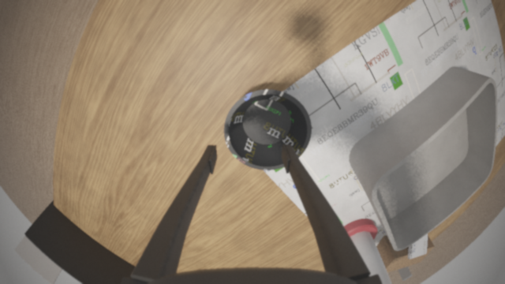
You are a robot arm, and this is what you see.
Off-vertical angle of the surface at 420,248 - 45°
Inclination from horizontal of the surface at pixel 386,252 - 90°
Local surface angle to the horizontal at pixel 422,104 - 90°
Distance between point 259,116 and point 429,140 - 20.7 cm
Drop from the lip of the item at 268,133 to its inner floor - 3.1 cm
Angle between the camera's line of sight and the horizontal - 63°
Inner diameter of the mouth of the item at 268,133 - 8.6 cm
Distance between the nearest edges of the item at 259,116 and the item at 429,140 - 8.0 cm
